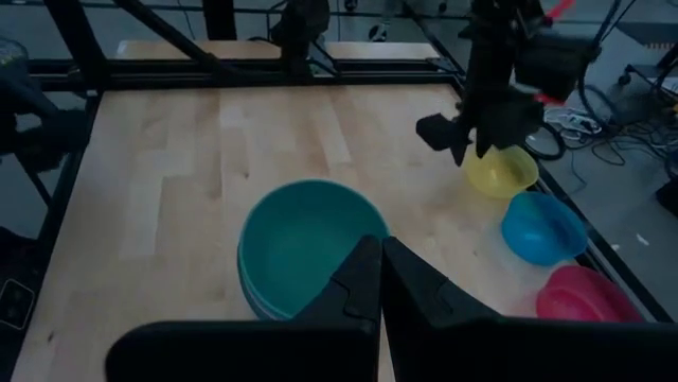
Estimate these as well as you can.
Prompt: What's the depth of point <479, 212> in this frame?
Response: 57.0 cm

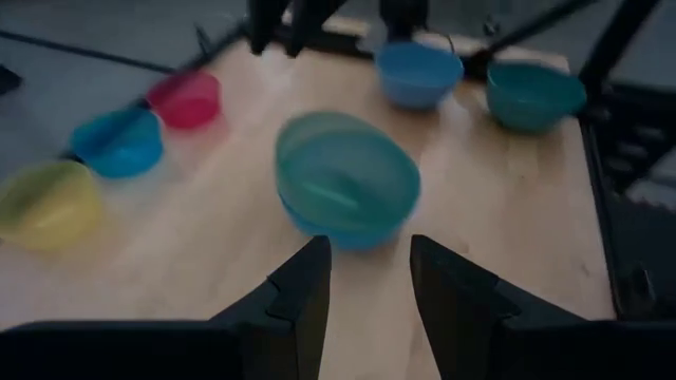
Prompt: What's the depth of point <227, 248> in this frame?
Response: 41.7 cm

